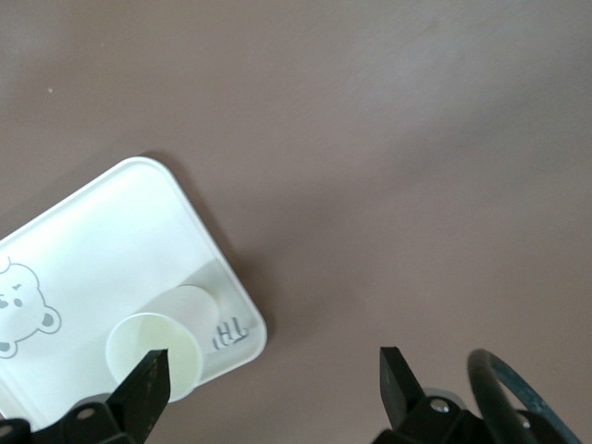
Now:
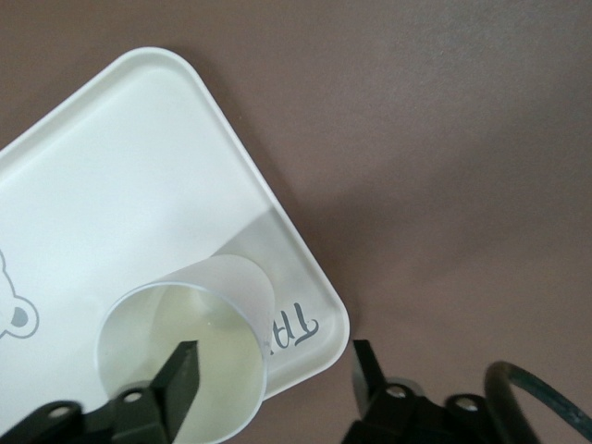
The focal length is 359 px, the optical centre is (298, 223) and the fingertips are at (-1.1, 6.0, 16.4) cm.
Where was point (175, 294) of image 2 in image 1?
[151, 317]
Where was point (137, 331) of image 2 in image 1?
[130, 338]
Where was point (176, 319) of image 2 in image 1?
[152, 330]
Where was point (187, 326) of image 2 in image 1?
[159, 334]
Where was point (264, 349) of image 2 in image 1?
[202, 349]
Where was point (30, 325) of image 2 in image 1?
[55, 325]
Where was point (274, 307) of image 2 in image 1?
[218, 319]
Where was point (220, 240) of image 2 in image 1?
[184, 276]
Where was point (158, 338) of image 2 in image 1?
[142, 339]
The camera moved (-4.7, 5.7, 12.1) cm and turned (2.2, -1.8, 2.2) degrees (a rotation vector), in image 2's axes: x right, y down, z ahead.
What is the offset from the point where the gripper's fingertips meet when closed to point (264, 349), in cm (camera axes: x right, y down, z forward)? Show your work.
Match in image 1: (202, 349)
Lens distortion: small
Corrected for the turn = (202, 349) rotated by (-2.2, 1.8, -2.2) degrees = (218, 367)
Disparity in x = 218 - 264 = -46 px
Pixels from centre = 218 - 298 = -80 px
Depth = (focal length · move right - pixels from centre · move ahead) / disparity = (359 · (-4.7) - (-80) · 12.1) / (-46) = (-1687.3 - (-968)) / (-46) = -719.3 / (-46) = 15.6 cm
Right of the camera = (x - centre x) · depth / focal length = (264 - 298) · 15.6 / 359 = -1.5 cm
Down from the camera = (y - centre y) · depth / focal length = (349 - 223) · 15.6 / 359 = 5.5 cm
Offset = (right, down, depth) - fingertips = (-1.5, 5.5, 15.6) - (-1.1, 6.0, 16.4) = (-0.4, -0.5, -0.8) cm
Between the fingers? yes
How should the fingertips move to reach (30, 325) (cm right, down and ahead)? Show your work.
Match in image 1: (55, 325)
Lens distortion: small
Corrected for the turn = (55, 325) rotated by (-2.2, 1.8, -2.2) degrees = (73, 347)
Disparity in x = 73 - 30 = 43 px
Pixels from centre = 73 - 298 = -225 px
Depth = (focal length · move right - pixels from centre · move ahead) / disparity = (359 · (-4.7) - (-225) · 12.1) / 43 = (-1687.3 - (-2722.5)) / 43 = 1035.2 / 43 = 24.1 cm
Right of the camera ≈ -18.3 cm
Down from the camera ≈ 6.9 cm
Offset = (right, down, depth) - fingertips = (-18.3, 6.9, 24.1) - (-1.1, 6.0, 16.4) = (-17.2, 0.9, 7.7) cm
Between the fingers? no
